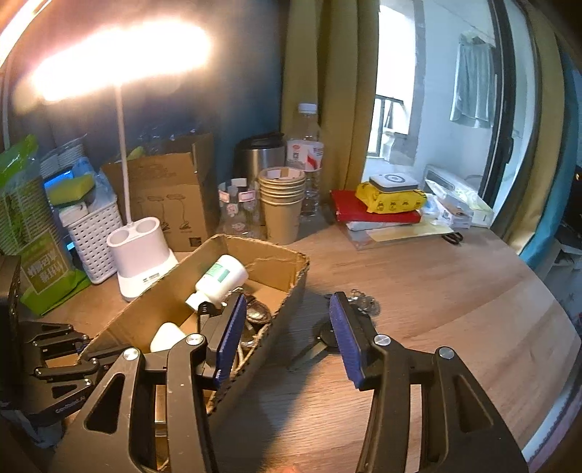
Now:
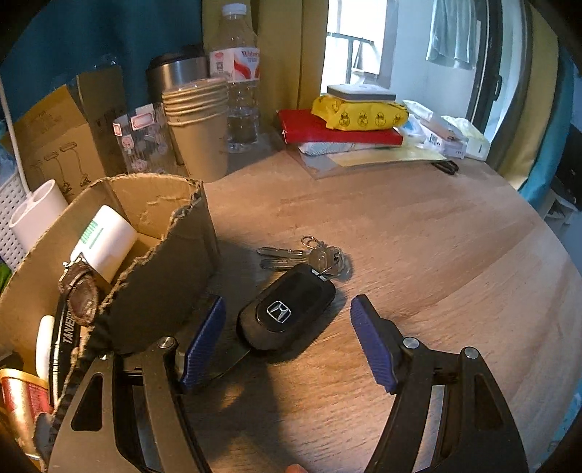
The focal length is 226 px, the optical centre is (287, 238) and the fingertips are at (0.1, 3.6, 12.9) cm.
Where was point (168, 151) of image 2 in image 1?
[258, 218]
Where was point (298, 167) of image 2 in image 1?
[346, 240]
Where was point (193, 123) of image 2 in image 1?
[282, 205]
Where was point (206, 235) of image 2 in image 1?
[302, 287]
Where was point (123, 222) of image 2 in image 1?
[243, 269]
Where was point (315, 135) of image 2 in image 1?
[359, 216]
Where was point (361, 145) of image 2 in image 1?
[390, 223]
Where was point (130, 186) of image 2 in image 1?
[244, 245]
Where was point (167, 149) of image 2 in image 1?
[258, 217]
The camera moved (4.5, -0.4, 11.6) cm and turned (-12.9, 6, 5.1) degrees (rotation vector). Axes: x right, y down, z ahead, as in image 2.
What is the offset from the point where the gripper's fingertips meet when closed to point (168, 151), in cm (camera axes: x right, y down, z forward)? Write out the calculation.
In image 1: (258, 218)
Lens distortion: too large to triangulate
Depth by eye ≈ 21.0 cm
Right of the camera ≈ -13.2 cm
Down from the camera ≈ -9.6 cm
Offset = (right, down, depth) - fingertips = (-13.2, -9.6, 21.0) - (0.1, 3.6, 12.9) = (-13.3, -13.2, 8.1) cm
Would the fingertips close on that exact spot? no
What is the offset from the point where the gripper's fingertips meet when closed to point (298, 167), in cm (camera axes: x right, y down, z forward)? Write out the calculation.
In image 1: (346, 240)
Lens distortion: too large to triangulate
Depth by eye ≈ 26.8 cm
Right of the camera ≈ 1.2 cm
Down from the camera ≈ -8.7 cm
Offset = (right, down, depth) - fingertips = (1.2, -8.7, 26.8) - (0.1, 3.6, 12.9) = (1.1, -12.3, 13.9) cm
Would the fingertips close on that exact spot? no
